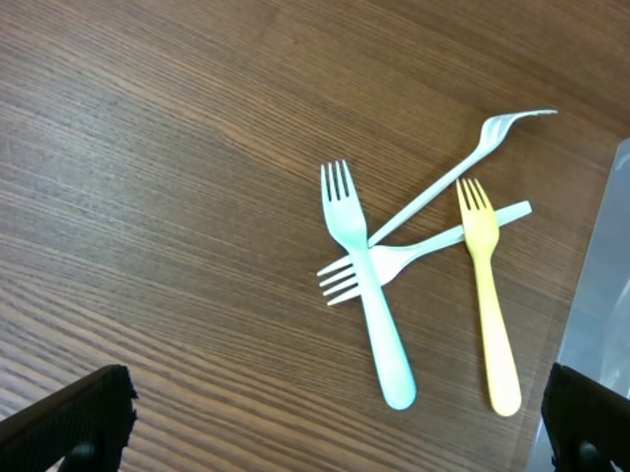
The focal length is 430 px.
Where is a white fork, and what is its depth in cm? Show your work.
Location: (341, 204)
Edges: (328, 164), (403, 409)
Size in the image = √((403 − 328)² + (409 − 164)²) = 256 px
Physical size ≈ 15.9 cm
Distance from the camera = focal length × physical size / size in the image = 430 × 15.9 / 256 = 26.7 cm
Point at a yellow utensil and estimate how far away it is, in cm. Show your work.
Location: (476, 208)
Edges: (473, 179), (510, 415)
Size in the image = √((510 − 473)² + (415 − 179)²) = 239 px
Physical size ≈ 15.8 cm
Distance from the camera = focal length × physical size / size in the image = 430 × 15.8 / 239 = 28.4 cm
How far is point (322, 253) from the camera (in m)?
0.271
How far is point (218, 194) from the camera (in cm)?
26.1
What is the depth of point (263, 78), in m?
0.277
